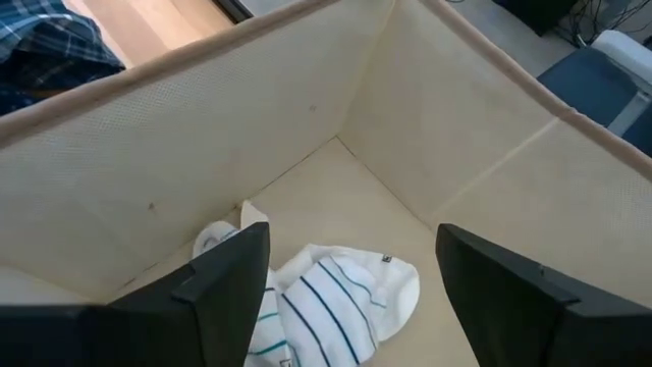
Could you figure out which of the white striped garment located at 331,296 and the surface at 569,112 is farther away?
the white striped garment located at 331,296
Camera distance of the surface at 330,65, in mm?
about 257 mm
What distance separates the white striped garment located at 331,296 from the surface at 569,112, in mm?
about 207 mm
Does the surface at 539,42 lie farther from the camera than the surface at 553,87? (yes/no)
yes
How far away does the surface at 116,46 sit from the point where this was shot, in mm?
about 403 mm
